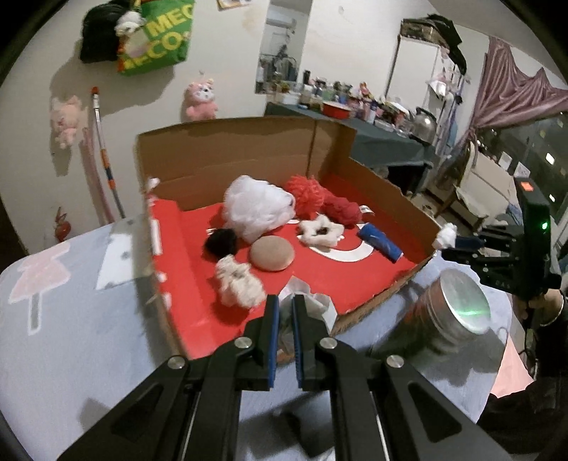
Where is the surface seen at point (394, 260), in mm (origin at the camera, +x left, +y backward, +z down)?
(-165, -298, 21)

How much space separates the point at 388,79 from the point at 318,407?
7.606 feet

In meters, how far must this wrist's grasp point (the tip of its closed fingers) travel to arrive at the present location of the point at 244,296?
0.058

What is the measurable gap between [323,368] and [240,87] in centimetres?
135.6

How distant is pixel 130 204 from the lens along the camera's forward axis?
1077 mm

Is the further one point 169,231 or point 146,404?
point 169,231

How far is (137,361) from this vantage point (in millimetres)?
151

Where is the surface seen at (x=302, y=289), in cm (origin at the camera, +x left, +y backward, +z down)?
(-1.2, -15.0, 3.0)

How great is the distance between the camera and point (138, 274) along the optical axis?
0.722ft

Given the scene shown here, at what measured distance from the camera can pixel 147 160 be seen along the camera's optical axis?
0.748ft

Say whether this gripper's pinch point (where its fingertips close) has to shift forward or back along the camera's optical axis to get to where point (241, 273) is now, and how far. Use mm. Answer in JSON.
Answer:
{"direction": "forward", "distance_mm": 88}

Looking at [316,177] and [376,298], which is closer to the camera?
[376,298]

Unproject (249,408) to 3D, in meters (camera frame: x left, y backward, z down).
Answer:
(0.030, -0.147, 0.138)

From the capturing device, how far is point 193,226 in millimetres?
295

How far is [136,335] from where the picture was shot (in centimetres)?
16.9

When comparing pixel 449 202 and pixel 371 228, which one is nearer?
pixel 371 228

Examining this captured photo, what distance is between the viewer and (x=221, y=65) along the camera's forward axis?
83.4 cm

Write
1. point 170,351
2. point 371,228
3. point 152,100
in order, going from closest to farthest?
point 170,351, point 371,228, point 152,100

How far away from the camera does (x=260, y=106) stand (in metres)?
1.144

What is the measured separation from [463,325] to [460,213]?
9.450 ft

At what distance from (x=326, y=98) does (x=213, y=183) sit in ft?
4.236

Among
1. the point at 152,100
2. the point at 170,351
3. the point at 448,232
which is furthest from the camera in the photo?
the point at 152,100

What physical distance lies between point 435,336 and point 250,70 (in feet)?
4.534

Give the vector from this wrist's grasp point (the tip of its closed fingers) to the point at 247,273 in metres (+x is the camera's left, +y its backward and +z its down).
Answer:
(0.038, -0.090, -0.006)

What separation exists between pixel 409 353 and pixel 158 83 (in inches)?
51.29

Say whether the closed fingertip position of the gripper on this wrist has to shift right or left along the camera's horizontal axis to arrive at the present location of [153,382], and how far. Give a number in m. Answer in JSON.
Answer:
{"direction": "left", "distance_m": 0.044}

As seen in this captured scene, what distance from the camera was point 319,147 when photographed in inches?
14.49
